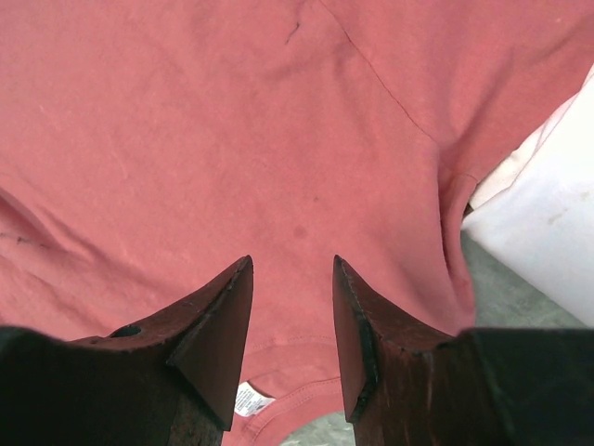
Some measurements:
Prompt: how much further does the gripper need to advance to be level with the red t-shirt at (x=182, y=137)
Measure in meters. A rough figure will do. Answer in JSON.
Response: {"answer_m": 0.11}

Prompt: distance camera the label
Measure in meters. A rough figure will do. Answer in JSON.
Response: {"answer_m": 0.28}

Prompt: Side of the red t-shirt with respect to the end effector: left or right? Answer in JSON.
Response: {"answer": "left"}

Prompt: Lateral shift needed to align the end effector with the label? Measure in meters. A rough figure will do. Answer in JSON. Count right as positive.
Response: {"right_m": -0.03}

